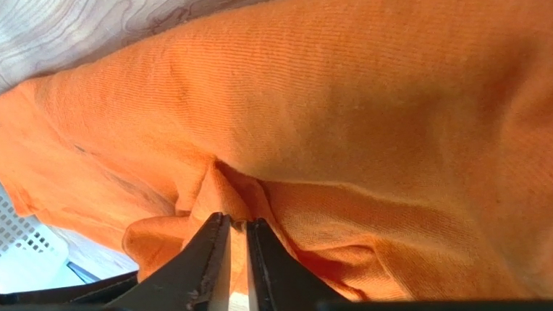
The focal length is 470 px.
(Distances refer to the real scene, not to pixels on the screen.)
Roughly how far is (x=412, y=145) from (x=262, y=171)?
4.3cm

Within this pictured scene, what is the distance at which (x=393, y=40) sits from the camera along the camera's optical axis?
7.0cm

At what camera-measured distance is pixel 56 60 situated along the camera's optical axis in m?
0.22

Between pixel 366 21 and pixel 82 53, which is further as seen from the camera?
pixel 82 53

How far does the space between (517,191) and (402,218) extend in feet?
0.17

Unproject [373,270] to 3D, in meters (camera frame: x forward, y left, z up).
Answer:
(0.140, -0.029, -0.034)

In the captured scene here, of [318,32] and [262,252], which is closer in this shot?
[318,32]

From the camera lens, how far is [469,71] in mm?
66

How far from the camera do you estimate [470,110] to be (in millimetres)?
70

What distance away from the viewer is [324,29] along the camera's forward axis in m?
0.08

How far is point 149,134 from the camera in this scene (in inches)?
5.55

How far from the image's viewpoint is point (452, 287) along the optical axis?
0.387ft

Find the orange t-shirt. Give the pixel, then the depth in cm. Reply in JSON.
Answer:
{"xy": [433, 71], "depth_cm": 6.9}

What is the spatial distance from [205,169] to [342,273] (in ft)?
0.18

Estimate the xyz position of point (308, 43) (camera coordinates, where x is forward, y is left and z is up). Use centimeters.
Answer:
(8.2, -0.5, 1.9)

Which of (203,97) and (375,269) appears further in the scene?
(375,269)

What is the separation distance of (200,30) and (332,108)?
0.127 ft

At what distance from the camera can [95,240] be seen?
0.44 meters
